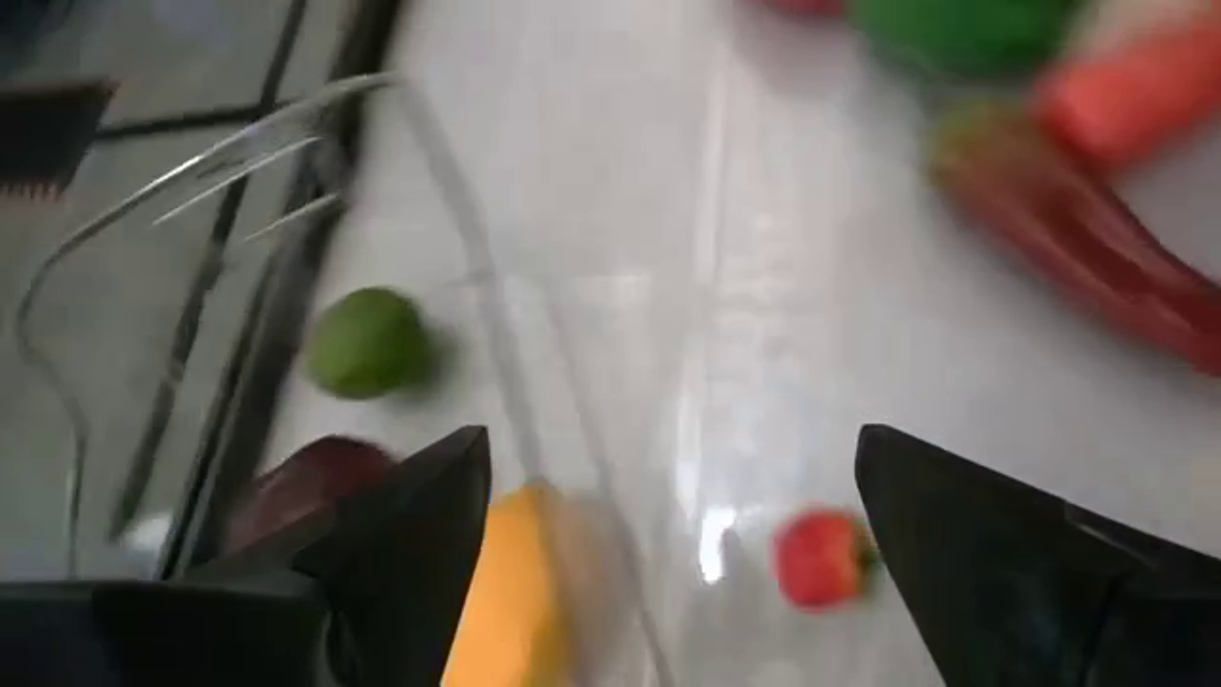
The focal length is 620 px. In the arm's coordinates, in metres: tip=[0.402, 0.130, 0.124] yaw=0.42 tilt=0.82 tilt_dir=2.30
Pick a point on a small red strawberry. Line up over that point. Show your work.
Small red strawberry: at (821, 560)
Going straight down, the gripper lands at: (757, 540)
Error right in the picture ≈ 0.021 m
Error up in the picture ≈ -0.009 m
Picture right, in the arm's axes = (cos(yaw), sin(yaw)) = (cos(0.42), sin(0.42)) = (0.913, 0.408)
Picture up, in the arm's axes = (-sin(yaw), cos(yaw)) = (-0.408, 0.913)
Move = error right · picture right + error up · picture up = 0.021 · (0.913, 0.408) + (-0.009) · (-0.408, 0.913) = (0.023, 0.000) m
Target = tip + move = (0.402, 0.130) + (0.023, 0.000) = (0.425, 0.130) m
Distance to move = √(0.023² + 0.000²) = 0.023 m
Lined up to begin with (within 0.02 m)? 0.023 ≥ 0.02, so no
